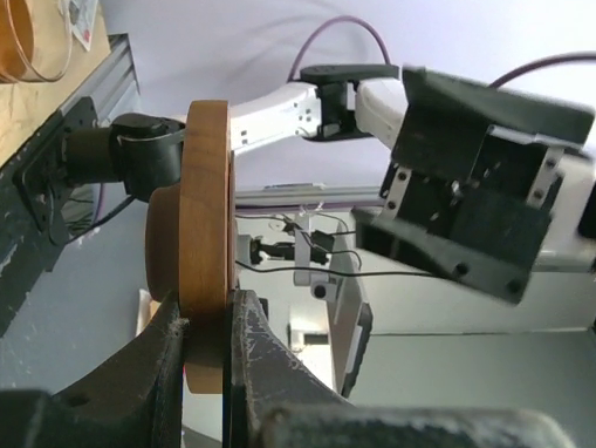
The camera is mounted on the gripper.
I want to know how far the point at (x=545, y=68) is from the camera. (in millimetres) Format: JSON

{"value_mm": 784}

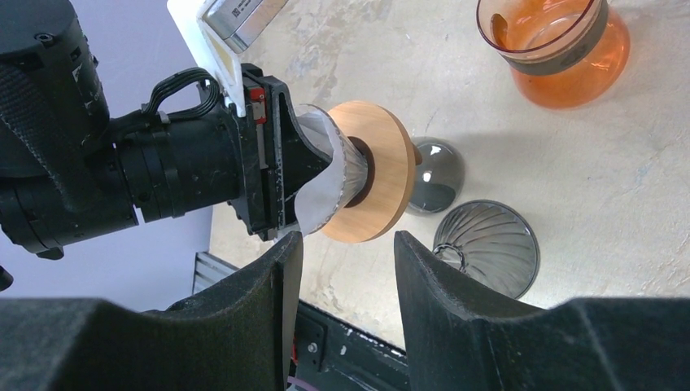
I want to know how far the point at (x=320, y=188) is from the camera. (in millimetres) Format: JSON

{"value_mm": 240}

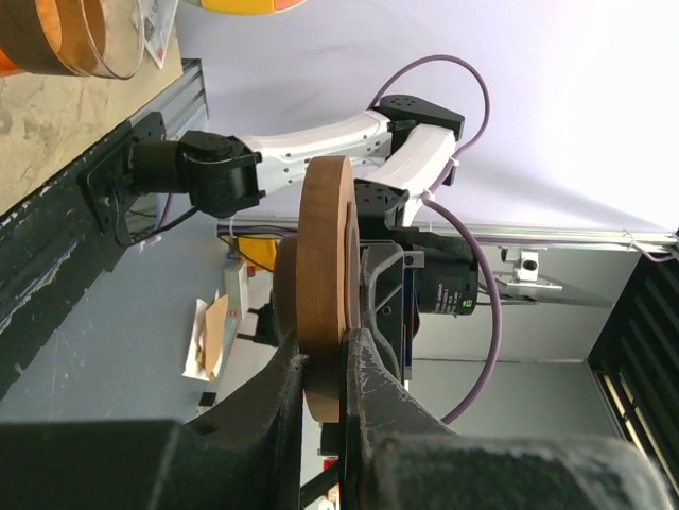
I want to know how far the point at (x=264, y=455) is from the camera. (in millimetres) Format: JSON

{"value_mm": 65}

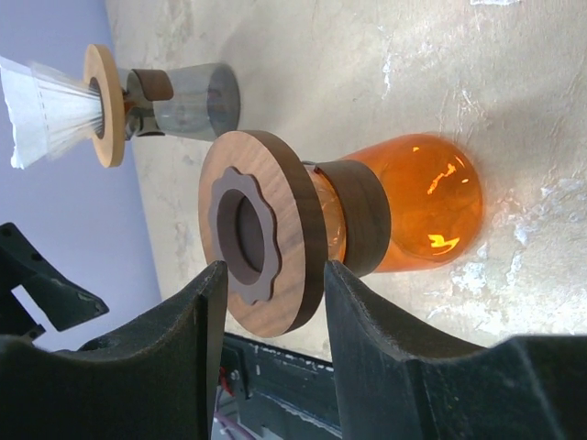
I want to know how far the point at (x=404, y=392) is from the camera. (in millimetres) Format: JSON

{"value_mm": 56}

